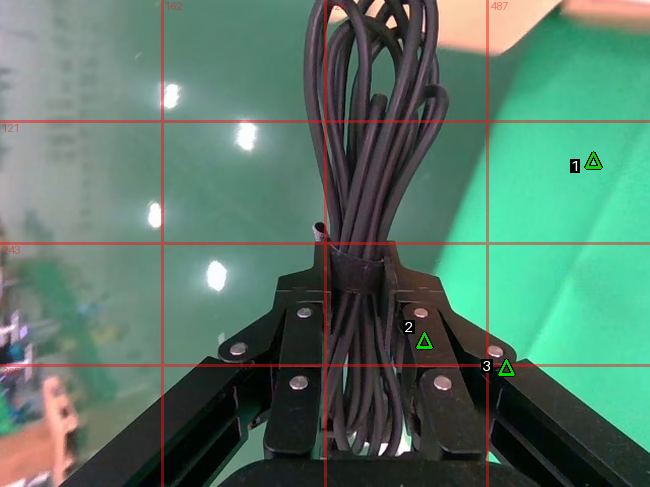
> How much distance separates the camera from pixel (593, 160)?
0.346 m
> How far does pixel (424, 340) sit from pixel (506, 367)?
0.019 m
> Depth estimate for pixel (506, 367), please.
0.102 m
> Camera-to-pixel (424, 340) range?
0.110 m
